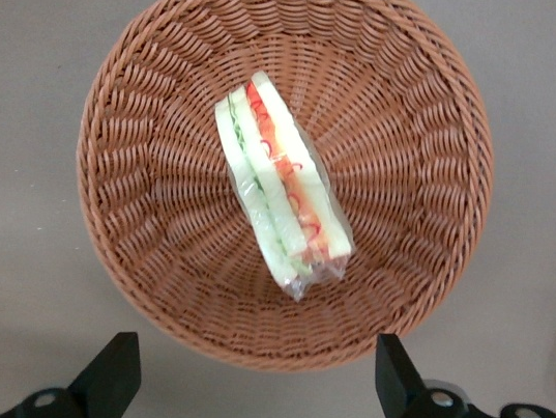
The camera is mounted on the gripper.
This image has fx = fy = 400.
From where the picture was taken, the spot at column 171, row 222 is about 13in away.
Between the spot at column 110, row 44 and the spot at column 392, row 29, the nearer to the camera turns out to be the spot at column 392, row 29.
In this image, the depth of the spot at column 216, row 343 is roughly 13in.
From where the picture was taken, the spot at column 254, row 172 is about 10in away.
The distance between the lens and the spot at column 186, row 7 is 10in.
